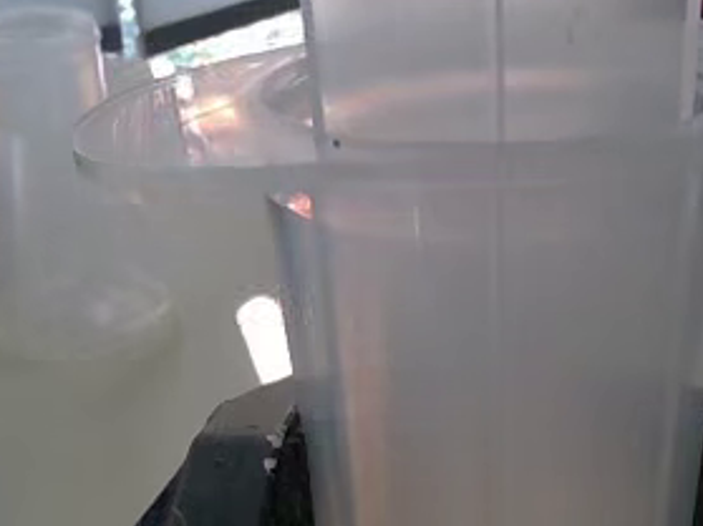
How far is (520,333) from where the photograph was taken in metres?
0.072

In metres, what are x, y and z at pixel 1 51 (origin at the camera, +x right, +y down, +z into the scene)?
(-0.127, -0.077, 0.373)

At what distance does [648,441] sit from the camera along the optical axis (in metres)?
0.077

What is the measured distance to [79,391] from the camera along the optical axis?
0.409 metres

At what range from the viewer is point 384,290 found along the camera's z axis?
7.4 centimetres

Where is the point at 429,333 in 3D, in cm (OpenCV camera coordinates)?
(0.6, 0.5, 7.3)

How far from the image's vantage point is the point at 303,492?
85mm

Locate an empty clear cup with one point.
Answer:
[44, 149]

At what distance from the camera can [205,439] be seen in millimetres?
80

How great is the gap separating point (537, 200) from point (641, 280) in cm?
1.0

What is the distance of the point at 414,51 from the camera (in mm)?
70

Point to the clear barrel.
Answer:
[497, 474]

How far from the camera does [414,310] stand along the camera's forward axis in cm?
7.3
